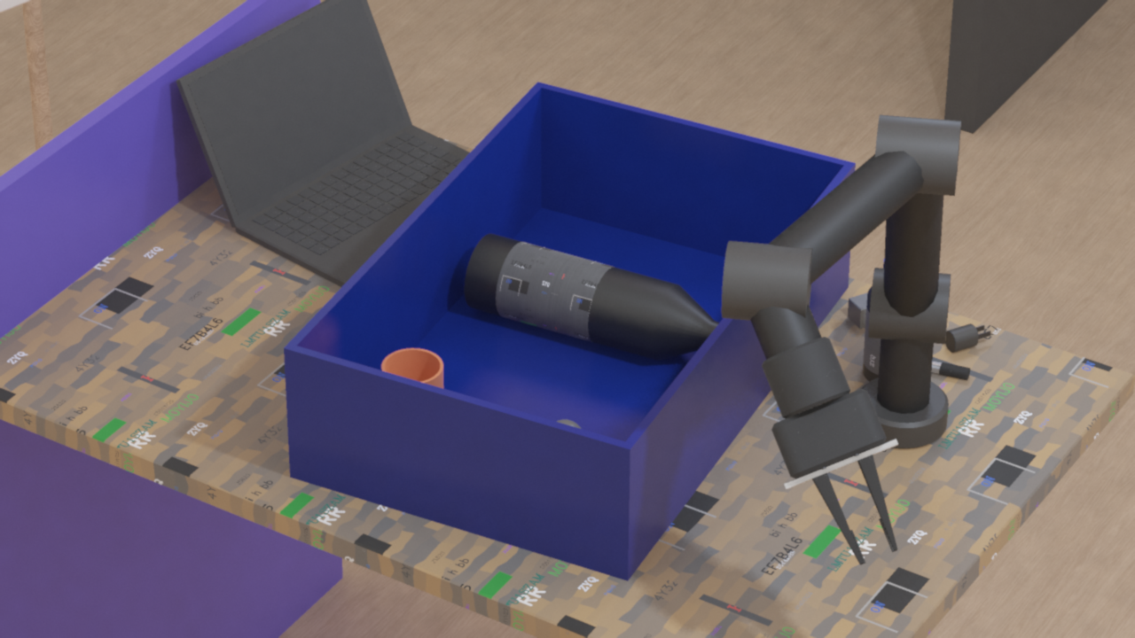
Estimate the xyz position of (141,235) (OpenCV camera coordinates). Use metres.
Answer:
(-0.501, -0.099, 4.303)

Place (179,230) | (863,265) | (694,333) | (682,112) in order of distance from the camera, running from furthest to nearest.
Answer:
1. (682,112)
2. (863,265)
3. (179,230)
4. (694,333)

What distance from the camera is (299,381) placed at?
3837mm

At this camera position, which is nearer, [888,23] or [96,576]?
[96,576]

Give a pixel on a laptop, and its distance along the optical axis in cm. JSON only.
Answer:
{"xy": [315, 139], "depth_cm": 438.3}

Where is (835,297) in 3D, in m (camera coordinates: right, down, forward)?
(0.307, -0.025, 4.185)

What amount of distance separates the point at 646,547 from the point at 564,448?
16.0cm

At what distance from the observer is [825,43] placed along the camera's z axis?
620.3 cm

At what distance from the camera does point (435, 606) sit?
4966 millimetres

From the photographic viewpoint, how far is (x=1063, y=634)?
16.156ft

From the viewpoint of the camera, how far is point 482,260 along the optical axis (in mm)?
4116

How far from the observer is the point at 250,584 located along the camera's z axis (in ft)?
15.75

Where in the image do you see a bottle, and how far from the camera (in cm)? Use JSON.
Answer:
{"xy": [584, 299], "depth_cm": 406.8}

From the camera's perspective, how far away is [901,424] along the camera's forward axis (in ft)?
12.95

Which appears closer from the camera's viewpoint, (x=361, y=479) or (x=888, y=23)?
(x=361, y=479)

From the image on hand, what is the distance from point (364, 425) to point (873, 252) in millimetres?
1987

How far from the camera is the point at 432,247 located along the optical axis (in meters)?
4.08

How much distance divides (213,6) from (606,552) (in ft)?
8.94

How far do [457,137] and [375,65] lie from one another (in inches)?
59.19
